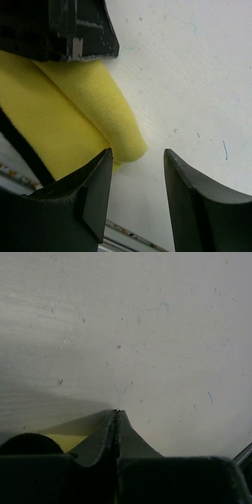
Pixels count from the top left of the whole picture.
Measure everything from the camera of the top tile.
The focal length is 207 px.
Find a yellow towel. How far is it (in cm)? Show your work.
Pixel: (47, 121)
Edges: (14, 126), (102, 64)
Size in pixels = √((102 - 14)² + (126 - 64)²) = 108 px
Physical size ≈ 9.0 cm
Depth = focal length · physical size / size in pixels = 207 · 9.0 / 108 = 17.2 cm
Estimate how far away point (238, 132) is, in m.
0.262
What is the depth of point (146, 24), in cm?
21.4
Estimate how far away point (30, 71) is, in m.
0.170
